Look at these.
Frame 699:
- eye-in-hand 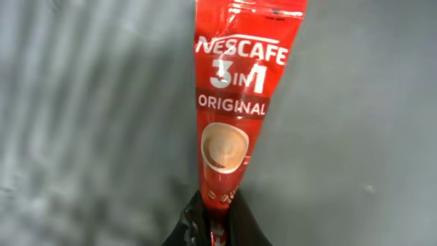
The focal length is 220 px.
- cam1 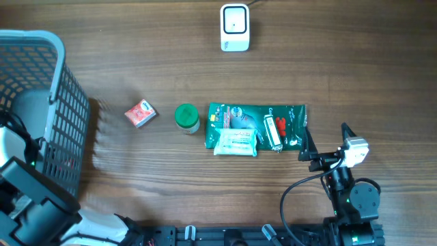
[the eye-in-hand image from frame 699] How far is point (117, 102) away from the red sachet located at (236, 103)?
5.7 cm

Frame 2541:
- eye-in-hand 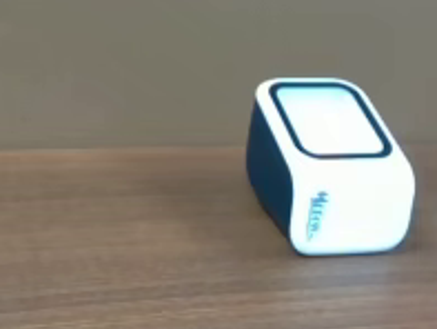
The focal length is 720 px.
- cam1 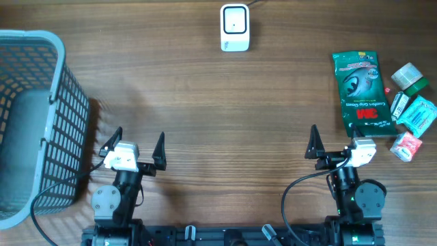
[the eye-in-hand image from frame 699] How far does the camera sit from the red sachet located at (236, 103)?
6.6 cm

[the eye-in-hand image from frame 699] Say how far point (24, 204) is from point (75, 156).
3.9 cm

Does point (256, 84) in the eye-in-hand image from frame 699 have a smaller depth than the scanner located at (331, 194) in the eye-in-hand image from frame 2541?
yes

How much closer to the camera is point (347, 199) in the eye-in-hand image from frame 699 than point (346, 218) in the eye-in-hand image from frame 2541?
40.0 cm

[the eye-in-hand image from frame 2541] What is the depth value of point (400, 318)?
45.1 cm

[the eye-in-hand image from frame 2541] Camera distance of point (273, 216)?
53.3 cm

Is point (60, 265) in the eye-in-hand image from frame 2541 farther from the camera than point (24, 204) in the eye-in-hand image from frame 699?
yes

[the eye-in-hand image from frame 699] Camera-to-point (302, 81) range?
8.9 cm

